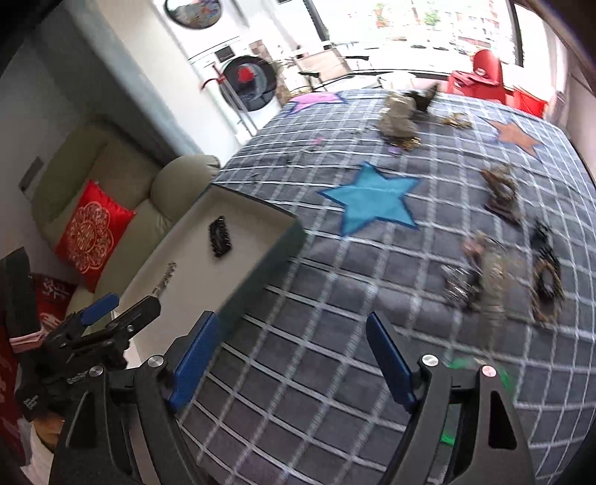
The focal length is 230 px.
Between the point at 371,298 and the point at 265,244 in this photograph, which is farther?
the point at 265,244

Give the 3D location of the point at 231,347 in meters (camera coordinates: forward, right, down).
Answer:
(0.224, -0.064, 0.099)

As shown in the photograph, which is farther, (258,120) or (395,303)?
(258,120)

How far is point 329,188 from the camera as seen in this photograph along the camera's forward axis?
11.60 inches

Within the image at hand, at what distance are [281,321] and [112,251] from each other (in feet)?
2.989

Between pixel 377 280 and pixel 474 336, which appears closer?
pixel 474 336

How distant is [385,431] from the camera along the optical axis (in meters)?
0.131

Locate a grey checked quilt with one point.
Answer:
(306, 358)

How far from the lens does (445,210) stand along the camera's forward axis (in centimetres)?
21.2

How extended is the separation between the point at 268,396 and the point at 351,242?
17.6 centimetres

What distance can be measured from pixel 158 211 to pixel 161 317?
51.6cm

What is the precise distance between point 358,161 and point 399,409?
1.005 ft

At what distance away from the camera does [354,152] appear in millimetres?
319

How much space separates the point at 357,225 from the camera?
0.811ft

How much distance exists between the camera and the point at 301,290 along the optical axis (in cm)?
23.1

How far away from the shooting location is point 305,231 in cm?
26.9

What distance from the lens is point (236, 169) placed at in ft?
1.383

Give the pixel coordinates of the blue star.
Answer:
(373,203)

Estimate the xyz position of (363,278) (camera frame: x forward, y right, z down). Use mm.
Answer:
(212, 68, 23)
